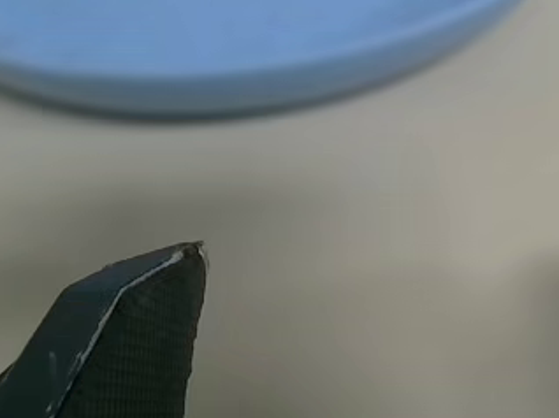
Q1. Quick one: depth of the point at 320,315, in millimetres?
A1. 120

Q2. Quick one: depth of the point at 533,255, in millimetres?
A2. 124

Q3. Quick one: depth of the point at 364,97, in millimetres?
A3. 158

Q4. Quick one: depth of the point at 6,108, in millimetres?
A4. 170

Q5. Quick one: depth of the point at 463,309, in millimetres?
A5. 119

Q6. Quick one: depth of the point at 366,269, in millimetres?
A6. 126

